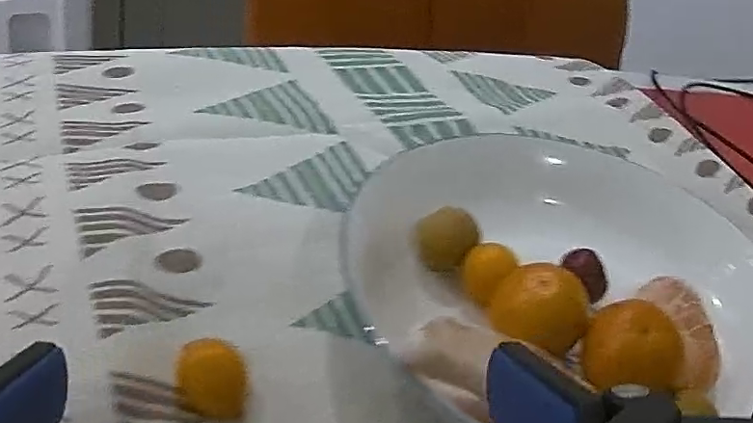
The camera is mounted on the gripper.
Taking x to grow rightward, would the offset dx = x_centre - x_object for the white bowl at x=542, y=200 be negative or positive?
negative
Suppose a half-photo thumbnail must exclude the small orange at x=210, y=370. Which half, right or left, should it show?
right
